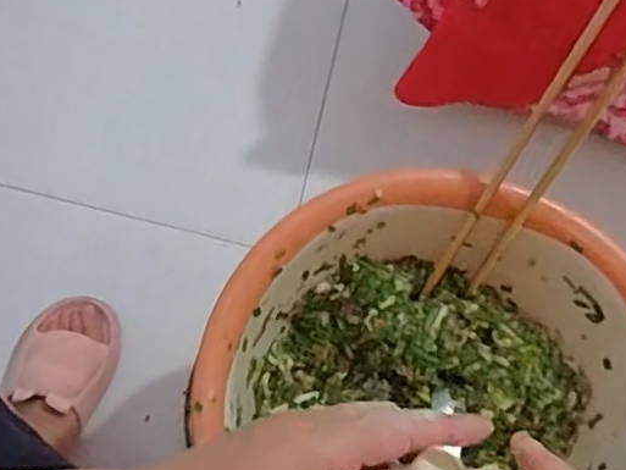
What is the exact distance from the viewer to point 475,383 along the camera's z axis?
49.4 centimetres

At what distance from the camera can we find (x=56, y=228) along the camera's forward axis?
819 mm

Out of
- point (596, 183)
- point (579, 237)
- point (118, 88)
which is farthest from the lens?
point (596, 183)

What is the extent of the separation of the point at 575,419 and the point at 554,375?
1.40 inches

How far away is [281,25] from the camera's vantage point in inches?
37.50

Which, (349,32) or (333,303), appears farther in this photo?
(349,32)

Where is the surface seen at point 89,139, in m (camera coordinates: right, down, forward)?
(-0.281, -0.119, 0.879)

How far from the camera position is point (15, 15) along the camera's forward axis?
2.982ft

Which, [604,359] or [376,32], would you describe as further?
[376,32]

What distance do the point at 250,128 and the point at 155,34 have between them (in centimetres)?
18.3

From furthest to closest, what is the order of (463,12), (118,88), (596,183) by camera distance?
1. (596,183)
2. (118,88)
3. (463,12)

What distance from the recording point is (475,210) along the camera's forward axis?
1.553ft

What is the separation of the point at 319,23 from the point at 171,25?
7.63 inches

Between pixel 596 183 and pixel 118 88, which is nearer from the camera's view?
pixel 118 88

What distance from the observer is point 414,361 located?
19.13 inches

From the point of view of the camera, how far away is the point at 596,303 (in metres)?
0.487

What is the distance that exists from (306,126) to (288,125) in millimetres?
23

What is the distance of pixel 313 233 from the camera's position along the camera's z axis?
453 millimetres

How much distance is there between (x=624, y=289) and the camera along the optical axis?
1.545ft

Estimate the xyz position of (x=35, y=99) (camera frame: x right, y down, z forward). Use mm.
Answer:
(-353, -172, 884)

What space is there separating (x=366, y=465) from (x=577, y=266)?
253 mm

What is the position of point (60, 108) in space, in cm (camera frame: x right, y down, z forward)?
(-32.1, -16.1, 88.6)

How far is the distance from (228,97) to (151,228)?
203 mm
